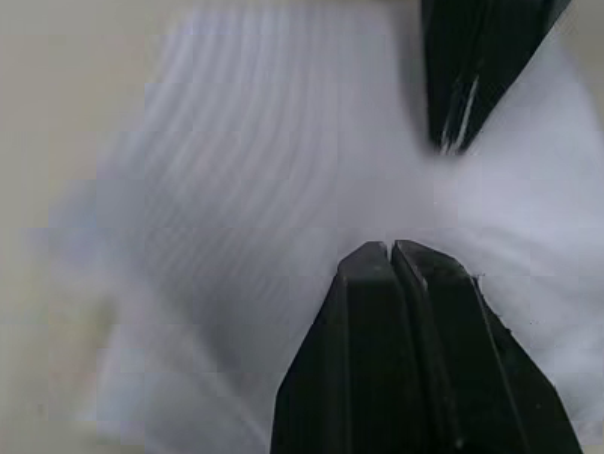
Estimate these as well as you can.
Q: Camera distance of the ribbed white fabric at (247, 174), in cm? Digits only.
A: 11.0
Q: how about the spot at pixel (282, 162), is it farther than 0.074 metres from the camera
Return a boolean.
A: true
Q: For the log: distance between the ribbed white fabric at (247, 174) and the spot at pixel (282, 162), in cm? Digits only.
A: 0.7
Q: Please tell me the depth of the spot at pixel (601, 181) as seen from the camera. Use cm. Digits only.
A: 11.5
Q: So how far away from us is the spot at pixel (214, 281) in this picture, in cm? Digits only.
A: 9.5
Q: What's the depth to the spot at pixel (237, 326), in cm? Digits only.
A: 9.2
